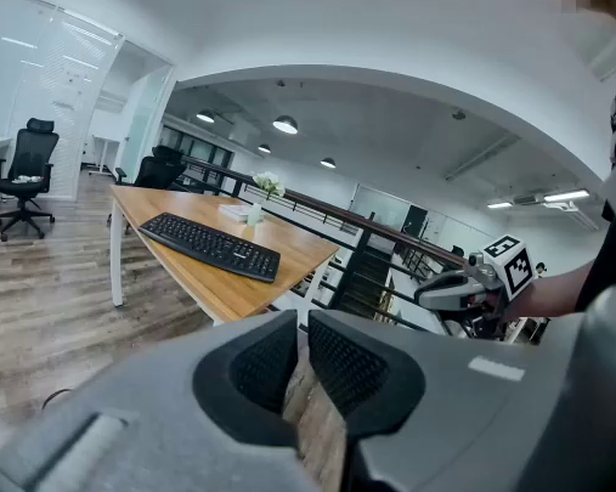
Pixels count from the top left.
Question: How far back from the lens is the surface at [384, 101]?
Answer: I'd estimate 2.73 m.

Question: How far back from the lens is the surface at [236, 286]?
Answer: I'd estimate 0.45 m.

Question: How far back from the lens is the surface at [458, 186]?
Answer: I'd estimate 4.70 m.

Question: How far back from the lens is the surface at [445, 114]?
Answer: I'd estimate 2.37 m.

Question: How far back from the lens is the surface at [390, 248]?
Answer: I'd estimate 6.52 m.

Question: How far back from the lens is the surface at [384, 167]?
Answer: I'd estimate 5.14 m.

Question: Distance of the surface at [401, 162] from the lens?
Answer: It's about 4.94 m away.

